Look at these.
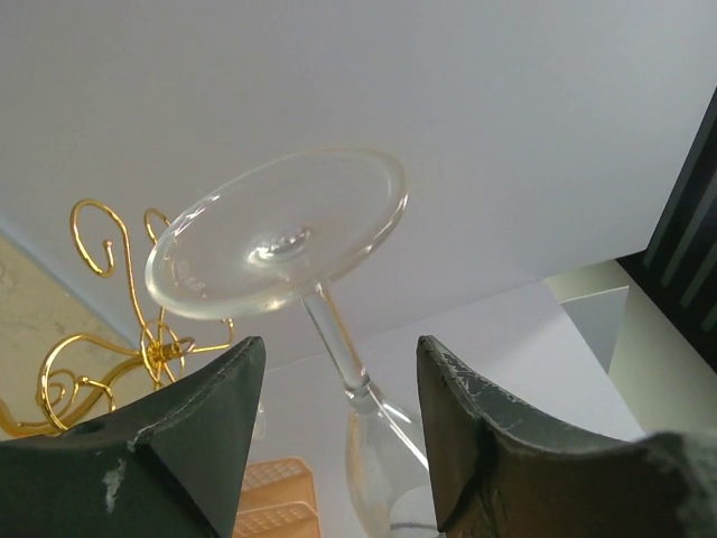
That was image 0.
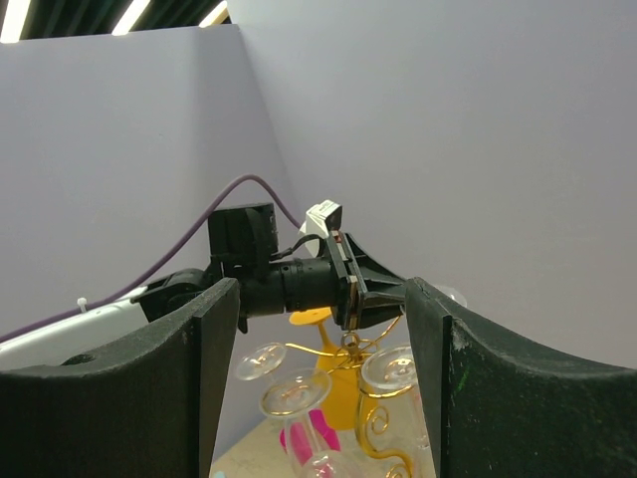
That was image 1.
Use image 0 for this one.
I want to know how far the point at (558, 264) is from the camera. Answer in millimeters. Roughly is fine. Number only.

1070

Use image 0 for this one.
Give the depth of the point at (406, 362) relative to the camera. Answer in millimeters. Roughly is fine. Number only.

1028

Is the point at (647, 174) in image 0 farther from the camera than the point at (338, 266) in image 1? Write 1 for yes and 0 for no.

1

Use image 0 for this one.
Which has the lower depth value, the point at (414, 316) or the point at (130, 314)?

point at (130, 314)

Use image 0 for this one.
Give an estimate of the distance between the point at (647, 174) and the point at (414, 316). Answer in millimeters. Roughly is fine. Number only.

596

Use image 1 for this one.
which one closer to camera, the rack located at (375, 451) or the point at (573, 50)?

rack located at (375, 451)

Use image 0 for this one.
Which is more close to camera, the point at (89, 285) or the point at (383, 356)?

point at (89, 285)

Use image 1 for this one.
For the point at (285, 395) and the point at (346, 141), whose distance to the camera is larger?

point at (346, 141)

